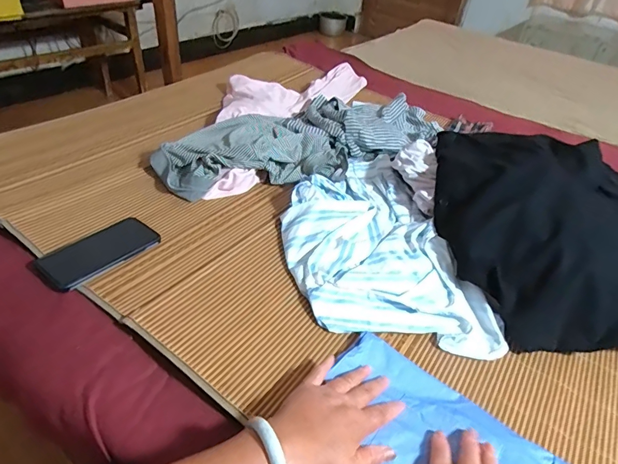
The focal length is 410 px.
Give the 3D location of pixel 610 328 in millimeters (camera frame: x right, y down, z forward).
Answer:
(410, 130, 556)

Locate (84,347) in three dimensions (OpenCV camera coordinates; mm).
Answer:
(-270, 138, 492)

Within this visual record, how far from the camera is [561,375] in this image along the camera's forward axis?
55.0 centimetres

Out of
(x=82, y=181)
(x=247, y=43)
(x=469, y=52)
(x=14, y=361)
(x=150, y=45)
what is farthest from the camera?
(x=247, y=43)

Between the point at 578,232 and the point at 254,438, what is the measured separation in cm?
52.8

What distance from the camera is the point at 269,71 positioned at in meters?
1.21

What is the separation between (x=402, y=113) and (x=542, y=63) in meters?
0.70

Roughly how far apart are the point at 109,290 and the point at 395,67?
4.183ft

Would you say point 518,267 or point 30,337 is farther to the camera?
point 518,267

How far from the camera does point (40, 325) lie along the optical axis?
50.8cm

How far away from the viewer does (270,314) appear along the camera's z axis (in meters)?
0.57

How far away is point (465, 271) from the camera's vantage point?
0.61 m

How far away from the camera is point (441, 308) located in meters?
0.59

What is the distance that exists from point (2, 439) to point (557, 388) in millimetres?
996

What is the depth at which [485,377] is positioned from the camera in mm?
539

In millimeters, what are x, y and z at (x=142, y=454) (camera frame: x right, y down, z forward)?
(-174, 233, 428)

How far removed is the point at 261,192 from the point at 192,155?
14.5 centimetres

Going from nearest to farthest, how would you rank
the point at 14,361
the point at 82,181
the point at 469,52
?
the point at 14,361 → the point at 82,181 → the point at 469,52

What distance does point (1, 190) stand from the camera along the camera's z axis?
2.223ft

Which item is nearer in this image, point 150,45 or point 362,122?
point 362,122

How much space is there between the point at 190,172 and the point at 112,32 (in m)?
1.24

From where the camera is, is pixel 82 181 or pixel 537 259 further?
pixel 82 181

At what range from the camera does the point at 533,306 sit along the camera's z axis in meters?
0.57
